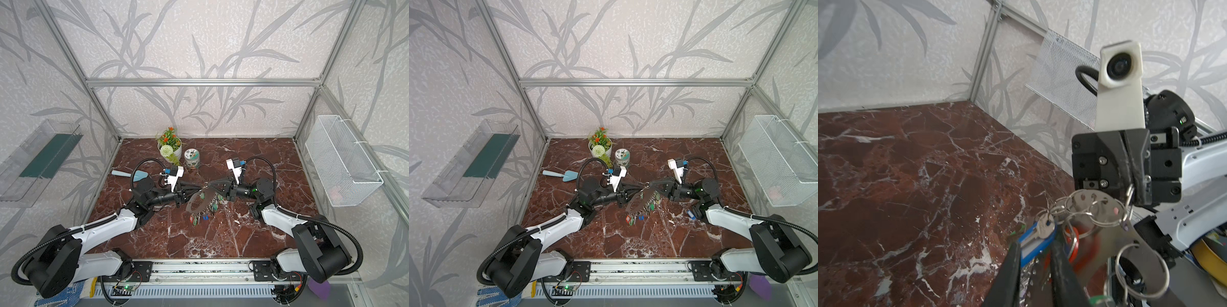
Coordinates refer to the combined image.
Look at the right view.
From this vantage point, how far off is pixel x=1118, y=53?
Answer:
Around 15cm.
So how far away from us is pixel x=938, y=35 in this picture?
Answer:
Around 57cm.
Find the depth of pixel x=902, y=71.
Answer:
Around 54cm.
Does pixel x=1086, y=149 or pixel x=1151, y=101 sit farther from the camera?
Answer:
Pixel x=1151, y=101.
is pixel x=955, y=225 closer than 44cm to the camera
Answer:
Yes.
How far away from the viewer does pixel x=1105, y=60 sit?
Answer:
Around 15cm.
